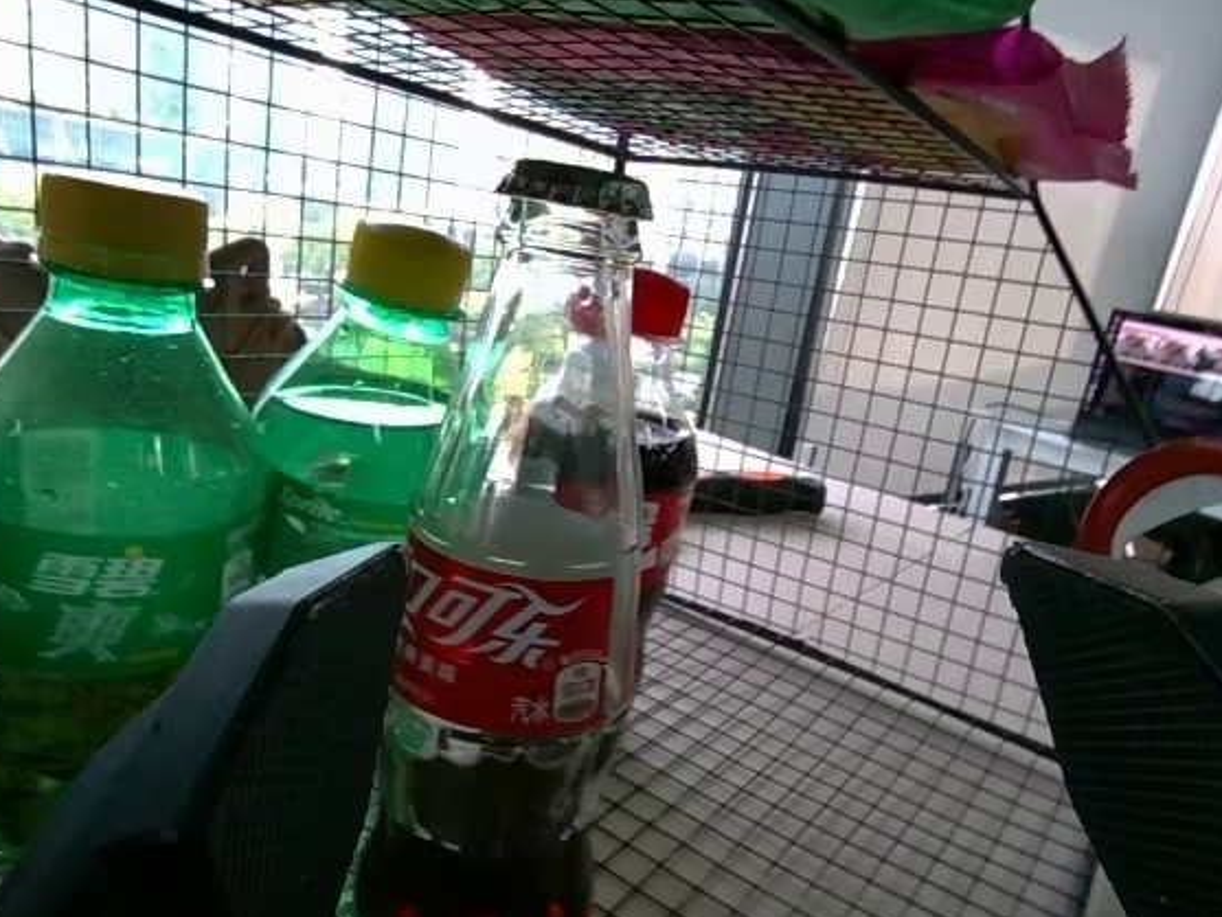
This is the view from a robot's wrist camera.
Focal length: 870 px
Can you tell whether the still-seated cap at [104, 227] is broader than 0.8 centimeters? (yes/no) yes
